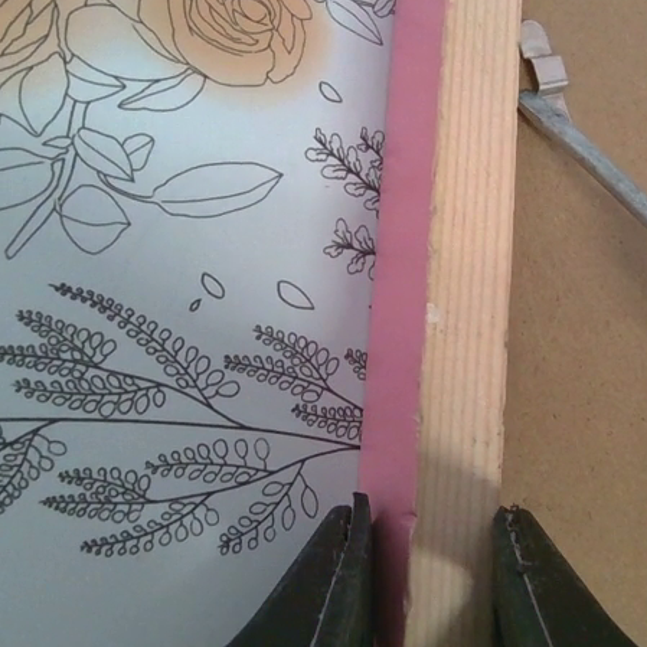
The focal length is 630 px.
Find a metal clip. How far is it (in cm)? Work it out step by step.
Pixel: (543, 59)
Endpoints: (527, 21), (565, 117)
Size in the image = sqrt((565 - 527)^2 + (117 - 21)^2) = 103 px
True size: about 1.9 cm
Depth = focal length * true size / size in the image = 630 * 1.9 / 103 = 11.6 cm
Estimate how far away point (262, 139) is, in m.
0.102
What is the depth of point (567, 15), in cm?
13.1
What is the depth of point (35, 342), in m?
0.084
